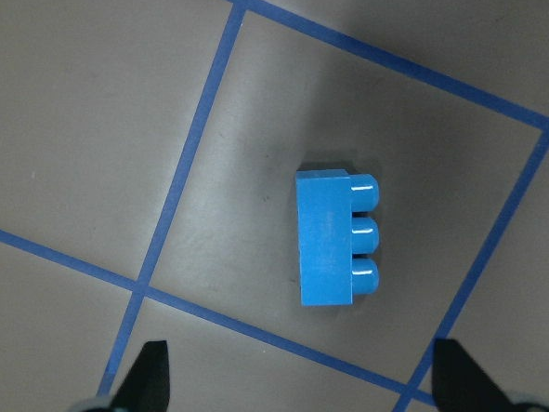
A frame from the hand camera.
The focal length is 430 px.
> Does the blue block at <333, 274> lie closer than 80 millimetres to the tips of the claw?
nope
